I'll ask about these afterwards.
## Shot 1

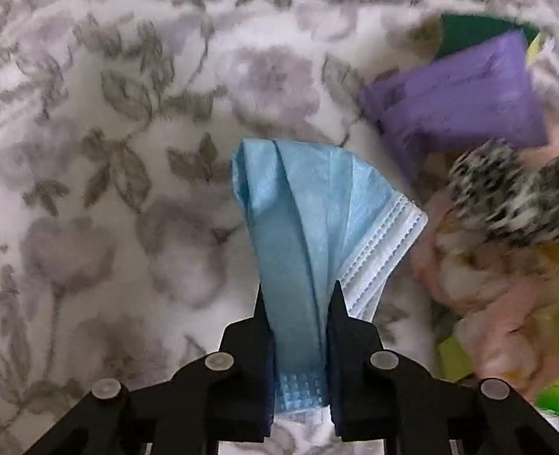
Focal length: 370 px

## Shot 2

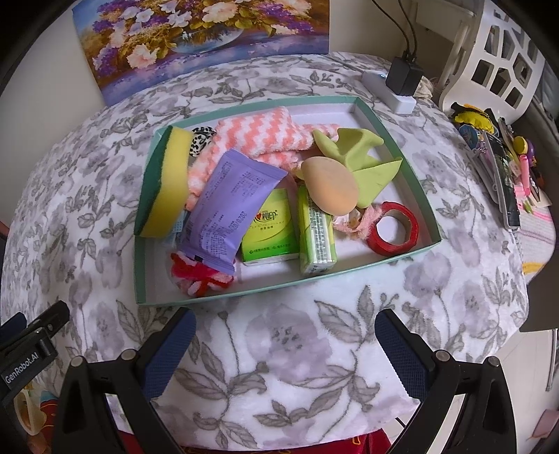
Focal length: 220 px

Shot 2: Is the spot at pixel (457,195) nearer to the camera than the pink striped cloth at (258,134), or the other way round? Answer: pink striped cloth at (258,134)
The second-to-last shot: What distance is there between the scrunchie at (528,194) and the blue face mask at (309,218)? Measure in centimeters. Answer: 9.2
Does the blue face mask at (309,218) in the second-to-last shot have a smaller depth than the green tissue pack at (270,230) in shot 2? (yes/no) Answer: Yes.
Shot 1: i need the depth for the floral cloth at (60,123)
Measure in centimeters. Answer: 21.1
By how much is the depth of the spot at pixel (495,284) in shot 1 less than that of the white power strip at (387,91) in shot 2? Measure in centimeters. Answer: 12.9
